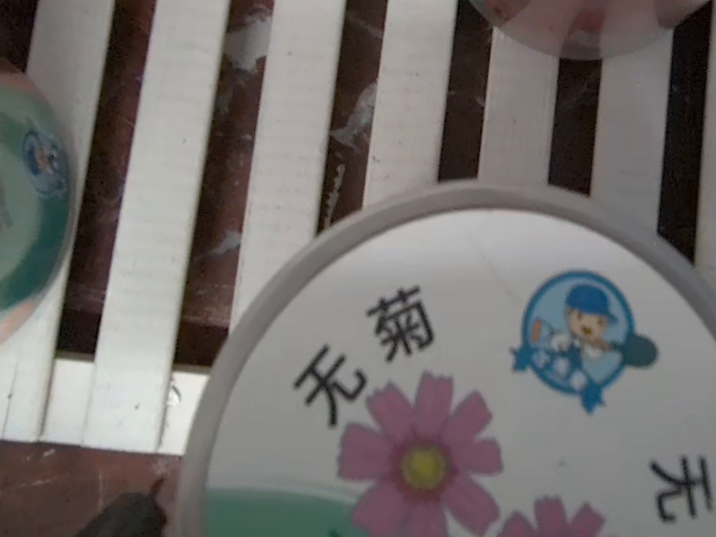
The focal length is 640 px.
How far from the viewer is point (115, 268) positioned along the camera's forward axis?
7.33 inches

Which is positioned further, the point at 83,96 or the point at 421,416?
the point at 83,96

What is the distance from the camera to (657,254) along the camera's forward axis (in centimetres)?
8.0

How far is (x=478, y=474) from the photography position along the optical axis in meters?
0.081

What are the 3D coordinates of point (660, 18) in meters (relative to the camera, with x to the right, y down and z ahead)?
(0.069, -0.053, 0.132)

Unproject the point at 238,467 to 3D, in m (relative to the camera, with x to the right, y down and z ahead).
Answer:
(-0.014, 0.022, 0.089)

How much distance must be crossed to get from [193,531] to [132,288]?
10.6cm

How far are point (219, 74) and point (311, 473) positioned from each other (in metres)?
0.136

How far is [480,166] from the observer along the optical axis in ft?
0.571

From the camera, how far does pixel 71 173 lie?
18.4cm

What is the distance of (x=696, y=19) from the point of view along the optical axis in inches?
6.85

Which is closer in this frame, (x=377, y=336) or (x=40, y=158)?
(x=377, y=336)

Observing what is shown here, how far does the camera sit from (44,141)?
0.173 metres

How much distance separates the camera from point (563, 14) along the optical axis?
138mm

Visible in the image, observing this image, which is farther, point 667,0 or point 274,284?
point 667,0

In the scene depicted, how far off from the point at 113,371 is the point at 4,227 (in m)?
0.046
